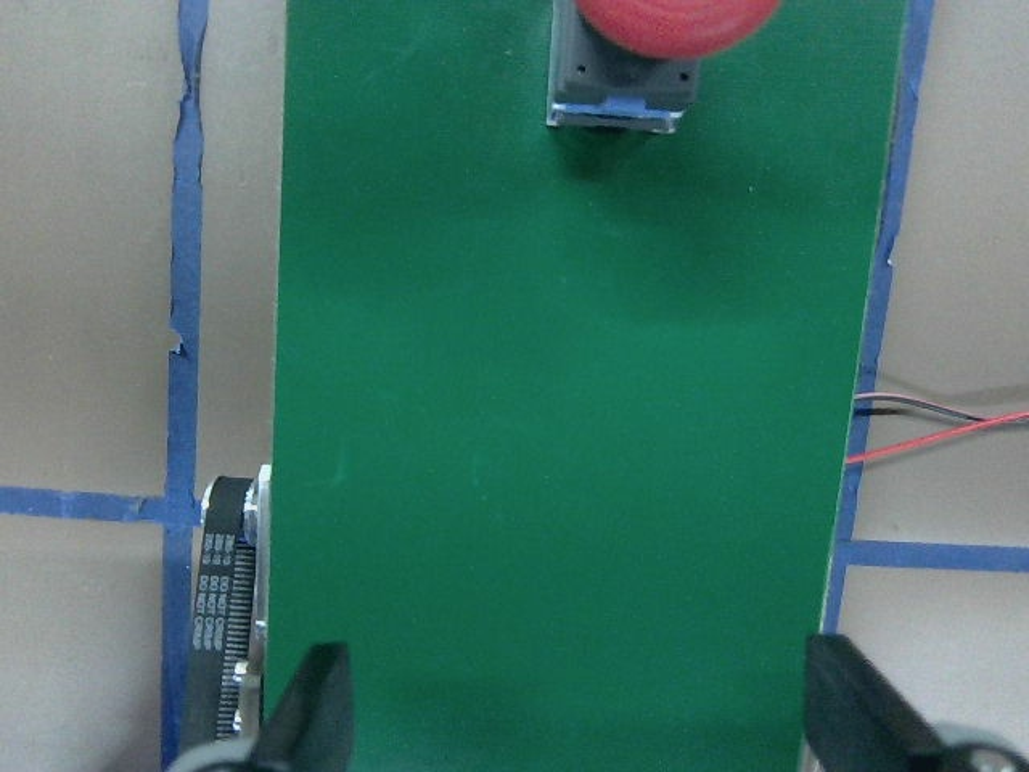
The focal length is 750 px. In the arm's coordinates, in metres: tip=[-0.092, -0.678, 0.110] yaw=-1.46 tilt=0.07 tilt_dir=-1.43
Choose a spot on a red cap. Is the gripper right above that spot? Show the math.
Red cap: pixel (651, 28)
Going straight down, the gripper lands at: (552, 587)
Gap right in the image: about 0.015 m
Gap up in the image: about 0.124 m
Image right, in the arm's axes = (cos(yaw), sin(yaw)) = (cos(-1.46), sin(-1.46)) = (0.111, -0.994)
Image up, in the arm's axes = (-sin(yaw), cos(yaw)) = (0.994, 0.111)
Move = gap right * image right + gap up * image up = 0.015 * (0.111, -0.994) + 0.124 * (0.994, 0.111) = (0.125, -0.001) m
Goal = tip + move = (-0.092, -0.678) + (0.125, -0.001) = (0.033, -0.679) m
Distance to move = sqrt(0.125^2 + (-0.001)^2) = 0.125 m
Lined up (within 0.02 m)? 0.125 >= 0.02, so no
